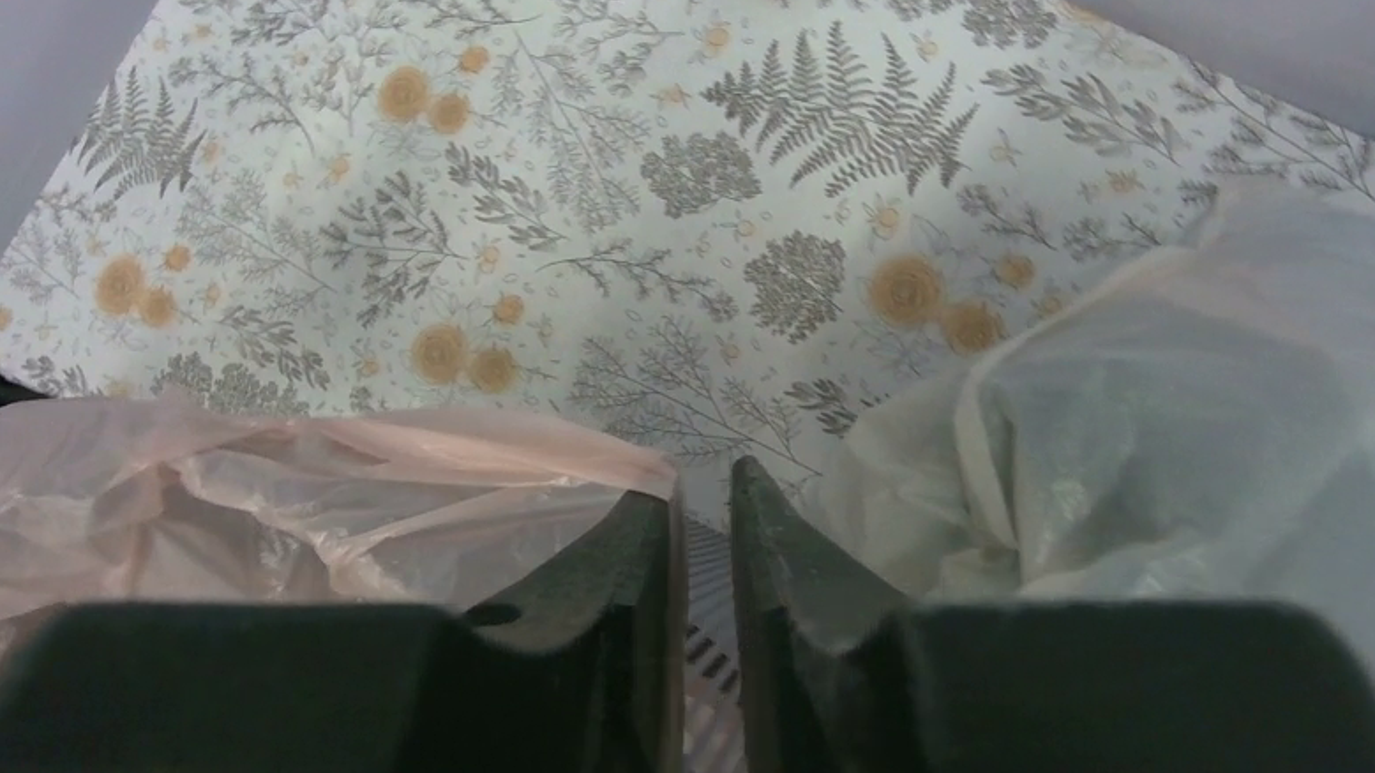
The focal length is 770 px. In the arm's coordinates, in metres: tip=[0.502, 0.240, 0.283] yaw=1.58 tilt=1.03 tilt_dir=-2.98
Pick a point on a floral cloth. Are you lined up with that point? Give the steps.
Floral cloth: at (606, 189)
Where the gripper would land if lowered vertically: (838, 475)
Offset right in the picture: about -0.135 m
Offset up in the picture: about 0.174 m
Picture right, in the arm's axes = (cos(yaw), sin(yaw)) = (cos(1.58), sin(1.58)) = (-0.009, 1.000)
Picture up, in the arm's axes = (-sin(yaw), cos(yaw)) = (-1.000, -0.009)
Move = offset right * picture right + offset up * picture up = -0.135 * (-0.009, 1.000) + 0.174 * (-1.000, -0.009) = (-0.173, -0.137) m
New position = tip + move = (0.502, 0.240) + (-0.173, -0.137) = (0.329, 0.103) m
Length of the move = sqrt((-0.173)^2 + (-0.137)^2) = 0.221 m
Lined up (within 0.02 m)? 0.221 >= 0.02, so no
